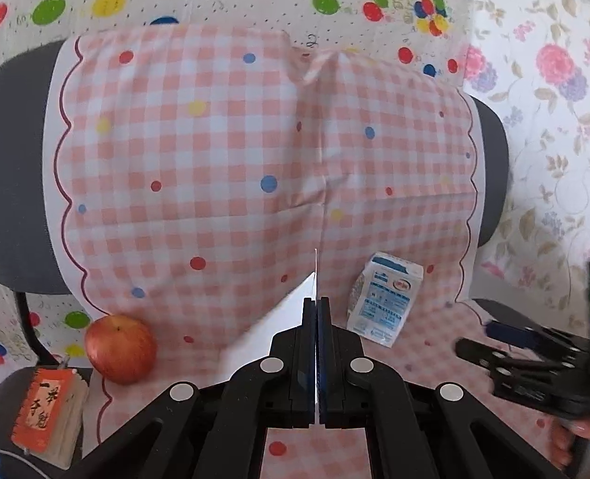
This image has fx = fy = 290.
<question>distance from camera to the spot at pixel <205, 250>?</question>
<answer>The depth is 26cm.</answer>
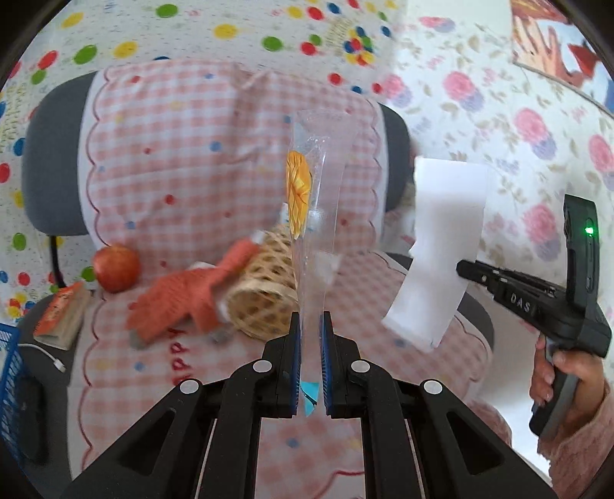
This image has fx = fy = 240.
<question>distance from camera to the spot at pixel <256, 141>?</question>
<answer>The depth is 32cm.</answer>
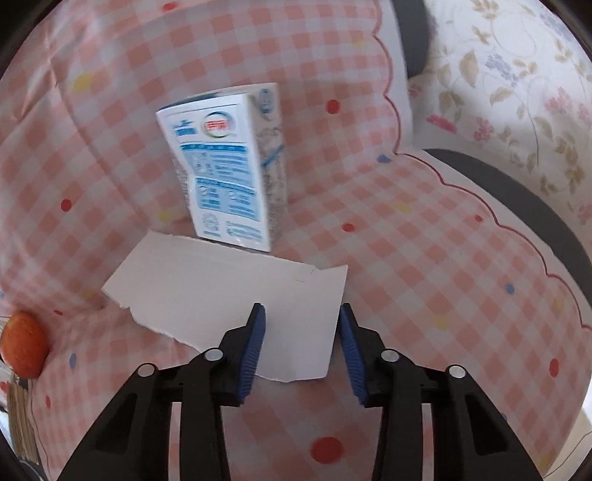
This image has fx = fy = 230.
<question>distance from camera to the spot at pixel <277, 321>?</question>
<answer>The depth is 12cm.</answer>
